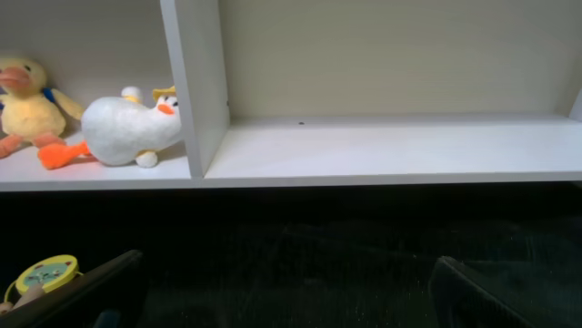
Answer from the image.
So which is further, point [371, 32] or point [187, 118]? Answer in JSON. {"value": "point [371, 32]"}
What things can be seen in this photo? A pale shelf with a divider, two plush toys, a round yellow-rimmed object and two dark gripper fingers over a dark surface.
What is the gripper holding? Nothing
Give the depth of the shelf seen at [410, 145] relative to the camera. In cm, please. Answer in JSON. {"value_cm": 37.5}
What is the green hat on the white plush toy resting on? The hat on the white plush toy is yellow, not green, and it is on the toy's head.
